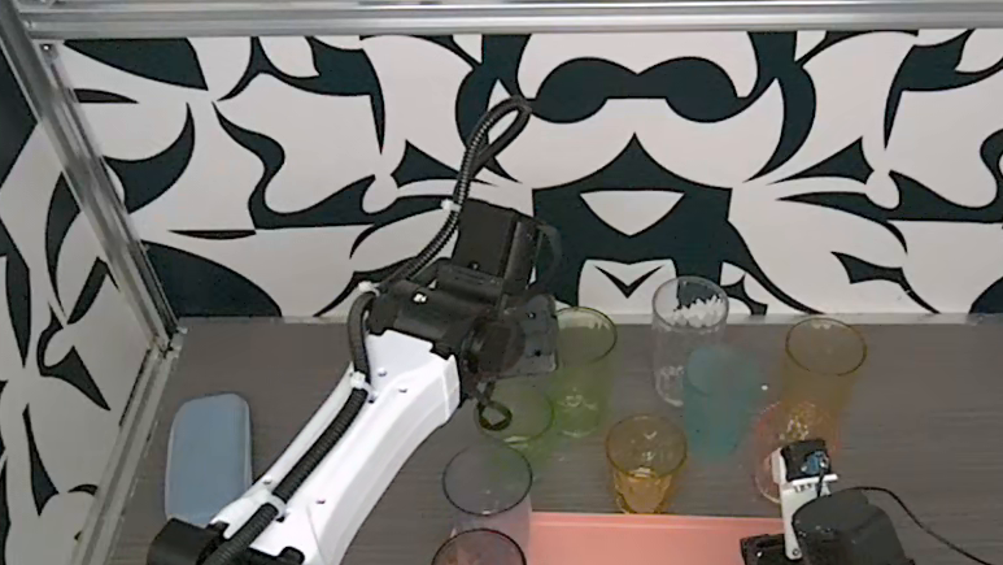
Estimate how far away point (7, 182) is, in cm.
97.0
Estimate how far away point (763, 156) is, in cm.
111.5
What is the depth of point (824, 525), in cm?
68.0
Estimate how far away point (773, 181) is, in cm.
114.3
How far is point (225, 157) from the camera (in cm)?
110.0
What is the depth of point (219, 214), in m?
1.17
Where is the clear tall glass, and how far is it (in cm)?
(685, 320), 115.0 cm
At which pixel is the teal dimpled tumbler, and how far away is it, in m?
(722, 381), 1.059 m
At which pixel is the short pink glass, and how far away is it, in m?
(788, 424), 1.064 m
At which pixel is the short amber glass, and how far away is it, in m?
(646, 456), 1.076 m
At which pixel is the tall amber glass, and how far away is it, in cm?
(825, 353), 102.8 cm
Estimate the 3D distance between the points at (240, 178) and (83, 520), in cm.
42.8
